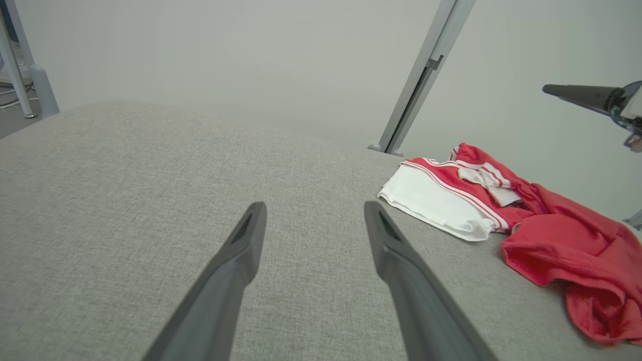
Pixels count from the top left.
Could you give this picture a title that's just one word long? Laundry
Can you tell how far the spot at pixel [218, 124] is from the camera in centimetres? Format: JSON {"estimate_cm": 34.3}
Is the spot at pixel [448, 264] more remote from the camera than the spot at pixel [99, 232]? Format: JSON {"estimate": true}
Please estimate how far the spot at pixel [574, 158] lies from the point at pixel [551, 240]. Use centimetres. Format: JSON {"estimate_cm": 75.2}
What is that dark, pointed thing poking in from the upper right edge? Part of a robot arm
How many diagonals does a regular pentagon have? A regular pentagon has five diagonals.
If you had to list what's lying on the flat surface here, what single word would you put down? Cloth
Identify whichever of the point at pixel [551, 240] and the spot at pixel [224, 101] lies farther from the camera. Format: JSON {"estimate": "spot at pixel [224, 101]"}
